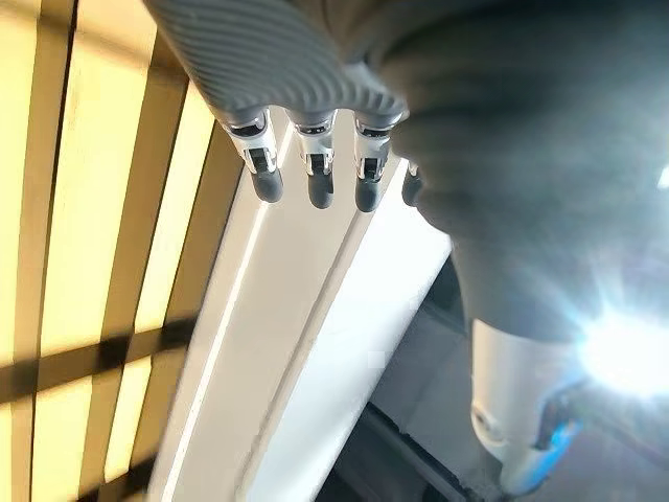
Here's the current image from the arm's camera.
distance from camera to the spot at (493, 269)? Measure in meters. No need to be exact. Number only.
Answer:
0.06
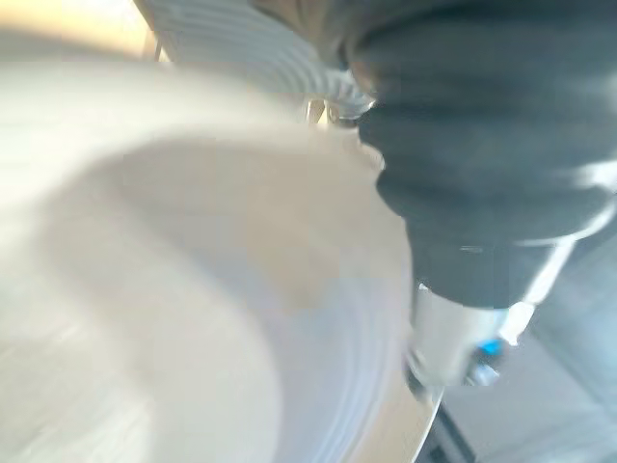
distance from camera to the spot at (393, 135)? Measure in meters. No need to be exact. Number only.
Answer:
0.07
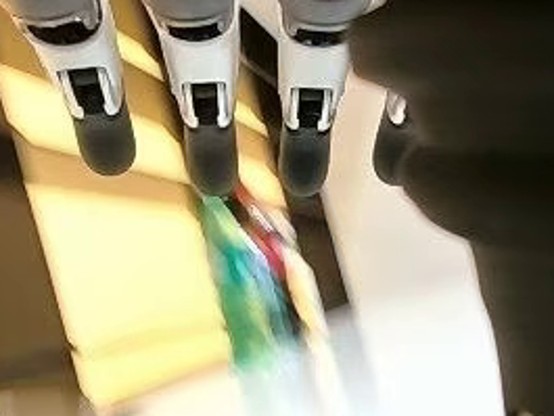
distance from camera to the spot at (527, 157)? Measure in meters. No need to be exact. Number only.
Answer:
0.06
